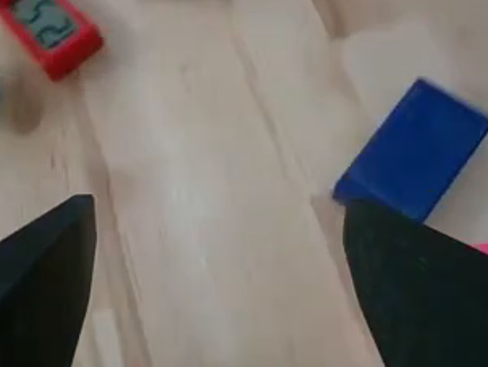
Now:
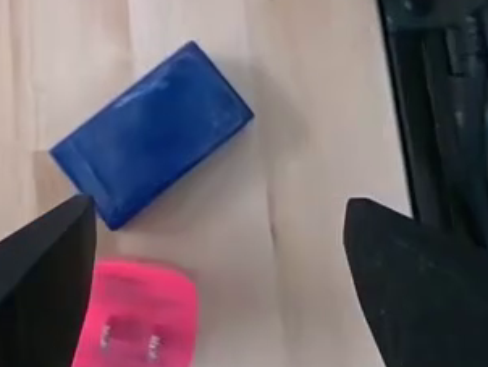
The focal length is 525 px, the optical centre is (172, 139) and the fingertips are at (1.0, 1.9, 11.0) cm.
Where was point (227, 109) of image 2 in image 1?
[468, 122]
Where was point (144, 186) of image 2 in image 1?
[426, 196]
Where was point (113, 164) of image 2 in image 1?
[392, 185]
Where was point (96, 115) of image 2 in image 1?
[362, 151]
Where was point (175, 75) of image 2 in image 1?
[415, 105]
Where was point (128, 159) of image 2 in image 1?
[403, 178]
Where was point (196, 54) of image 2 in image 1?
[424, 88]
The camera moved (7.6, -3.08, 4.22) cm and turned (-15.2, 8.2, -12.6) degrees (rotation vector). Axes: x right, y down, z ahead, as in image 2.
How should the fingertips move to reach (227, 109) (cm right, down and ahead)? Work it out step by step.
In image 1: (468, 122)
Lens distortion: small
With the camera's turn undone = (468, 122) rotated by (15.2, -8.2, 12.6) degrees = (394, 41)
Shift in x = 394 − 227 = 167 px
Pixels from centre = 394 − 172 = 222 px
Depth = (focal length × move right − pixels from centre × move ahead) / shift = (525 × 7.6 − 222 × 4.22) / 167 = (3990 − 936.84) / 167 = 3053.16 / 167 = 18.3 cm
Right of the camera = (x − centre x) × depth / focal length = (227 − 172) × 18.3 / 525 = 1.9 cm
Down from the camera = (y − centre y) × depth / focal length = (109 − 139) × 18.3 / 525 = -1.0 cm
From the fingertips = (right, down, depth) − fingertips = (1.9, -1.0, 18.3) − (1.0, 1.9, 11.0) = (0.9, -2.9, 7.3) cm
Between the fingers? no
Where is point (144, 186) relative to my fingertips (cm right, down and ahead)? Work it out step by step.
In image 1: (426, 196)
Lens distortion: small
With the camera's turn undone = (426, 196) rotated by (15.2, -8.2, 12.6) degrees = (335, 101)
Shift in x = 335 − 144 = 191 px
Pixels from centre = 335 − 172 = 163 px
Depth = (focal length × move right − pixels from centre × move ahead) / shift = (525 × 7.6 − 163 × 4.22) / 191 = (3990 − 687.86) / 191 = 3302.14 / 191 = 17.3 cm
Right of the camera = (x − centre x) × depth / focal length = (144 − 172) × 17.3 / 525 = -0.9 cm
Down from the camera = (y − centre y) × depth / focal length = (186 − 139) × 17.3 / 525 = 1.5 cm
From the fingertips = (right, down, depth) − fingertips = (-0.9, 1.5, 17.3) − (1.0, 1.9, 11.0) = (-1.9, -0.4, 6.3) cm
Between the fingers? no
